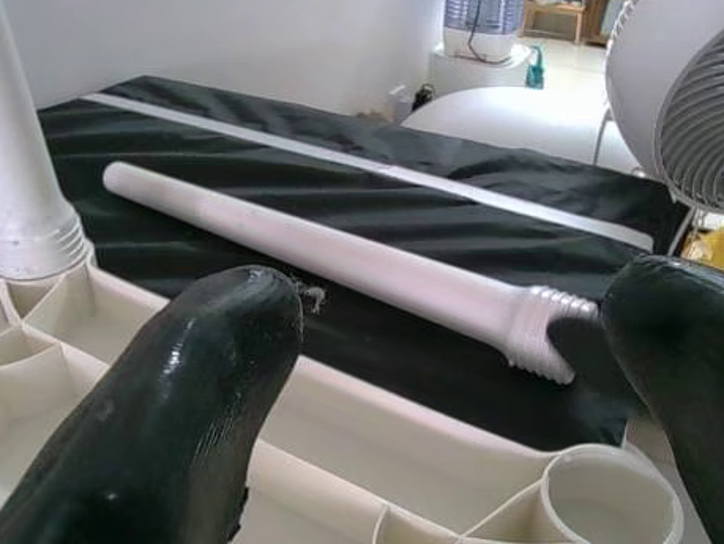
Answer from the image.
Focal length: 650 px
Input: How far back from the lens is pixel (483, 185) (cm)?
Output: 61.2 cm, roughly.
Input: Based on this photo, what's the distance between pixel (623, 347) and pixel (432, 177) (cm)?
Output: It comes to 52.5 cm.
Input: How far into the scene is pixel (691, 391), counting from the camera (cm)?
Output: 7.7 cm from the camera.
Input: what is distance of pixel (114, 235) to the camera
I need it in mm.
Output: 483 mm or so.
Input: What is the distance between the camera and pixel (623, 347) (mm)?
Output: Looks like 95 mm.
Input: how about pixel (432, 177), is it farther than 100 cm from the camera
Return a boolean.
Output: false
